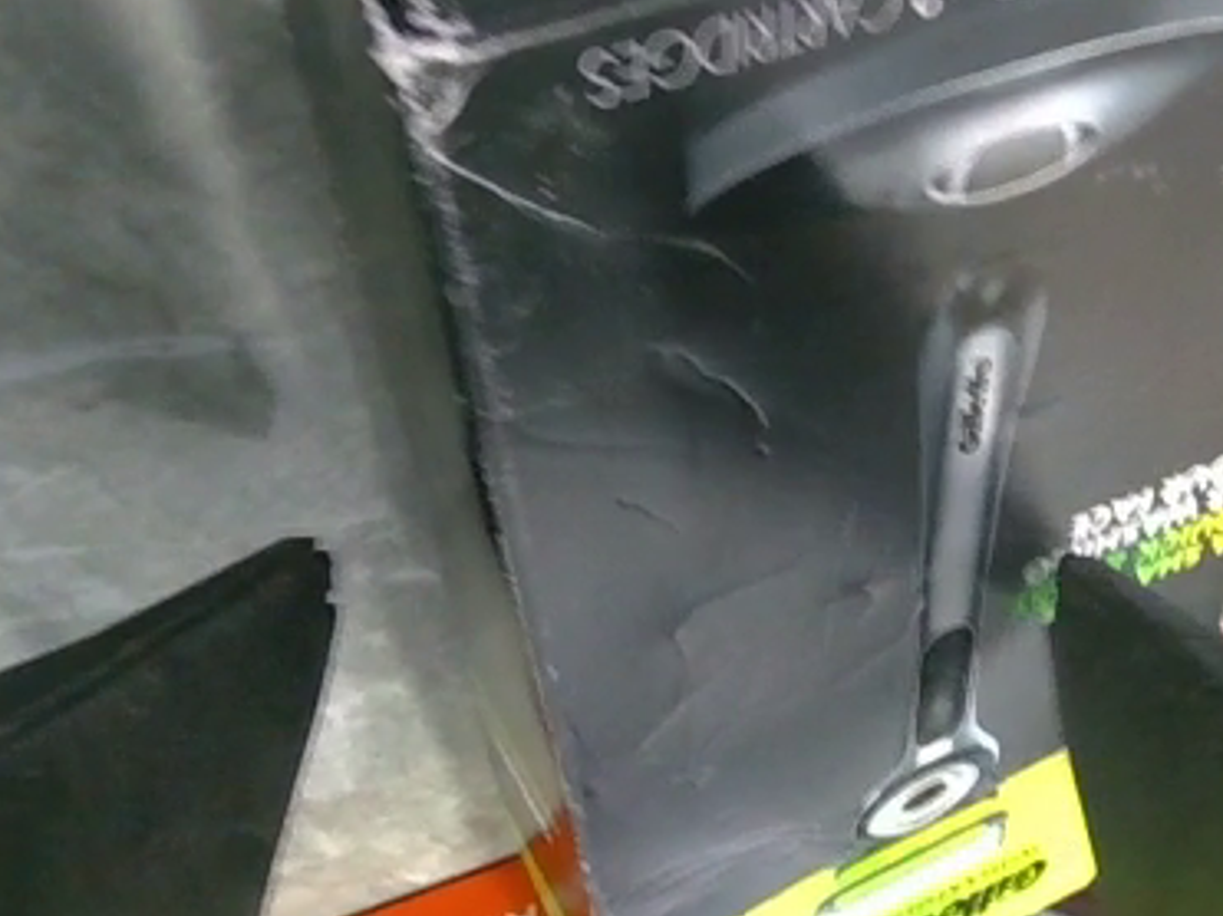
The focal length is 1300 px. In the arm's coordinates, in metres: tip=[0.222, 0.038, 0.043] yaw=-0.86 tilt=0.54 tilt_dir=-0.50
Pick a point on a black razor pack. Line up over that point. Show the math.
Black razor pack: pixel (911, 317)
Where the gripper would land: (689, 576)
Error right in the image ≈ 0.013 m
Error up in the image ≈ 0.043 m
Image right, in the arm's axes = (cos(yaw), sin(yaw)) = (cos(-0.86), sin(-0.86)) = (0.652, -0.758)
Image up, in the arm's axes = (-sin(yaw), cos(yaw)) = (0.758, 0.652)
Move = error right × image right + error up × image up = 0.013 × (0.652, -0.758) + 0.043 × (0.758, 0.652) = (0.041, 0.018) m
Goal = tip + move = (0.222, 0.038) + (0.041, 0.018) = (0.263, 0.056) m
Distance to move = √(0.041² + 0.018²) = 0.045 m
Lined up before moving (within 0.02 m)? 0.045 ≥ 0.02, so no
